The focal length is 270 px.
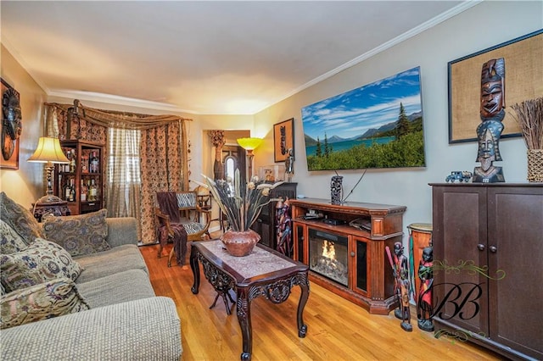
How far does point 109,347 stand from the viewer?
913 mm

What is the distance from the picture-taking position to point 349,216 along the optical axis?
10.2 ft

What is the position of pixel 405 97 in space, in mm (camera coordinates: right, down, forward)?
(1226, -767, 2449)

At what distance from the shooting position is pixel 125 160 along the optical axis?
4562mm

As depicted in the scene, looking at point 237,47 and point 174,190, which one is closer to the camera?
point 237,47

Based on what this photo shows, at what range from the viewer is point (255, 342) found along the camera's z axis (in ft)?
6.30

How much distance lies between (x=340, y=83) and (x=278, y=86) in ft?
3.31

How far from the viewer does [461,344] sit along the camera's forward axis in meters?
1.88

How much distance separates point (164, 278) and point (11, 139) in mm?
2092

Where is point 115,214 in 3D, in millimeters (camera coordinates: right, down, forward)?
(-2593, 572, 4445)

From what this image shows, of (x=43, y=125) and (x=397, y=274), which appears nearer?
(x=397, y=274)

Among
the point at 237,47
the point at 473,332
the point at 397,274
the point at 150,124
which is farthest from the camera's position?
the point at 150,124

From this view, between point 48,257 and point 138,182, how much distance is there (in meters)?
3.17

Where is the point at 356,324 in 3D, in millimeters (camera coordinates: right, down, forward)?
(688, 1168, 2154)

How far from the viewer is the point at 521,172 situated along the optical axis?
6.07 ft

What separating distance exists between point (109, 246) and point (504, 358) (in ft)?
10.9

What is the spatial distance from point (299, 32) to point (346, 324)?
2.58 meters

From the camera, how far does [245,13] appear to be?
7.16 feet

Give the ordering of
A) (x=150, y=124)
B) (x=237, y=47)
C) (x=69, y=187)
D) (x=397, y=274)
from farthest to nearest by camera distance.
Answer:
(x=150, y=124) → (x=69, y=187) → (x=237, y=47) → (x=397, y=274)

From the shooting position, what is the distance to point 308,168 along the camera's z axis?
3.72 metres

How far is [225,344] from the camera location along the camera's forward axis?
1906mm

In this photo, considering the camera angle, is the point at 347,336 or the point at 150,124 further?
the point at 150,124

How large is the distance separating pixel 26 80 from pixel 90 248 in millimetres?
2282
